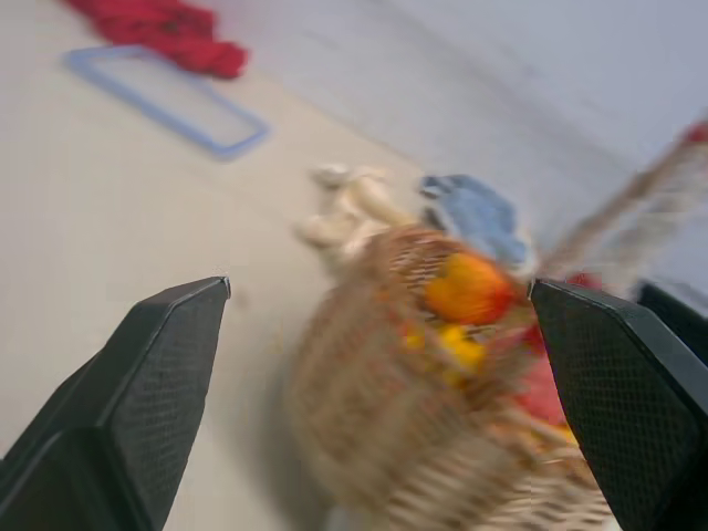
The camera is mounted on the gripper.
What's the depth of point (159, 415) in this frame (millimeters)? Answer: 66
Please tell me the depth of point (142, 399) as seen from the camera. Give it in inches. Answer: 2.4
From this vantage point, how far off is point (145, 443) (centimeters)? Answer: 6.2
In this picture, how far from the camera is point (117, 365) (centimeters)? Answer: 6.1
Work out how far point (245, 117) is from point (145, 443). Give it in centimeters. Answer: 62.9
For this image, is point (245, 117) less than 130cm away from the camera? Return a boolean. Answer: true
